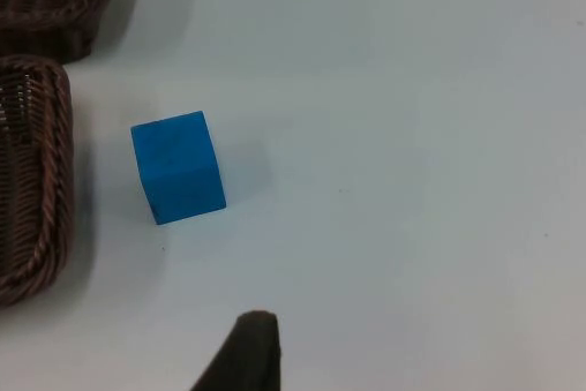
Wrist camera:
Measure the width of the blue cube located at 174,150 from the image.
A: 9.8 centimetres
B: 4.8 centimetres
Answer: B
Find the depth of the blue cube located at 174,150.
A: 74.3 centimetres
B: 45.1 centimetres
Answer: B
I'd like the real length of the blue cube located at 174,150, please.
A: 18.2 centimetres
B: 30.0 centimetres
C: 11.1 centimetres
D: 6.7 centimetres
Answer: D
